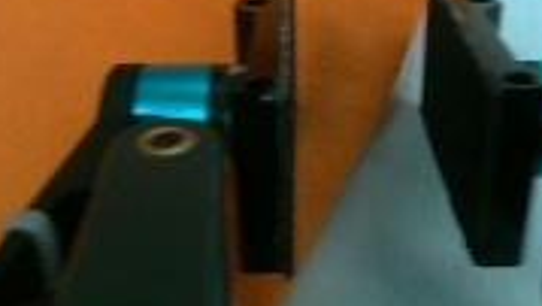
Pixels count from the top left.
How far is the spot at (37,256) from me, looking through this camera (centimetres)? Return JSON. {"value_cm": 6.9}
What is the depth value of the spot at (389,74) (centimetres)? Return JSON. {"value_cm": 10.2}
Estimate how far the spot at (355,225) lies from the spot at (443,74) in the physical scene. [centimetres] Return JSON. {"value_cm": 2.9}
the depth at the spot at (422,156) (centimetres)? Return JSON. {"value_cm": 10.7}
what is distance of the spot at (428,80) to the camera
[centimetres] Return JSON. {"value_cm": 9.7}
